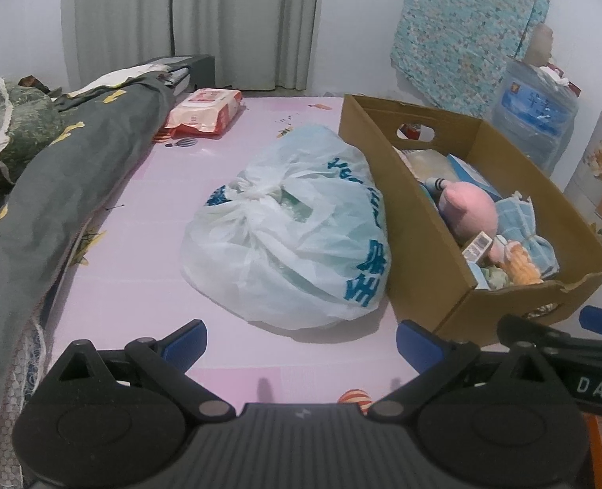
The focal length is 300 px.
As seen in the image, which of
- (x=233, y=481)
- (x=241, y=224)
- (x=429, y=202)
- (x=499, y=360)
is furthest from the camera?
(x=241, y=224)

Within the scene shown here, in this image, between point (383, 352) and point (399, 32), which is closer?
point (383, 352)

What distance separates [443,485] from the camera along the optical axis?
0.110 feet

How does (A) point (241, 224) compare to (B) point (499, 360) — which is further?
(A) point (241, 224)

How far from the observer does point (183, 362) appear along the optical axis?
0.106 m

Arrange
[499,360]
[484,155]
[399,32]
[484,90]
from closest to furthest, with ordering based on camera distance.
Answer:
1. [499,360]
2. [484,155]
3. [484,90]
4. [399,32]

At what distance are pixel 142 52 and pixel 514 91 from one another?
108.49 inches

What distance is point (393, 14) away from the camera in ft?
5.150

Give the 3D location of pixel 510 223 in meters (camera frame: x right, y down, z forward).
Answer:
(0.313, -0.034, 0.361)

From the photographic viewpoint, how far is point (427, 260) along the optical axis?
230mm

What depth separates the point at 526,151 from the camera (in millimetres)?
669

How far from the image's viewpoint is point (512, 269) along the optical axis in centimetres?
28.5

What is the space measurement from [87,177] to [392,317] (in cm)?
42.7

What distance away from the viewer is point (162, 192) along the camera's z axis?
0.396 meters

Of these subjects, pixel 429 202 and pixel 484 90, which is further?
pixel 484 90

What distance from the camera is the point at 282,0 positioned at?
1735 millimetres

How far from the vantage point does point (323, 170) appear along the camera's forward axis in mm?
283

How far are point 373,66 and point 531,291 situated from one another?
7.365ft

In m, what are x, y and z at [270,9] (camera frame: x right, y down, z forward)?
(-0.238, -1.858, 1.778)

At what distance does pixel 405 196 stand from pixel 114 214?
1.207 feet

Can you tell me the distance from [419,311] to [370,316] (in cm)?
5.8

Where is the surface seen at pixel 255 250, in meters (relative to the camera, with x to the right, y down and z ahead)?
(-0.040, 0.005, 0.262)

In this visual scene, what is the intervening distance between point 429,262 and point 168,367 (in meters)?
0.211
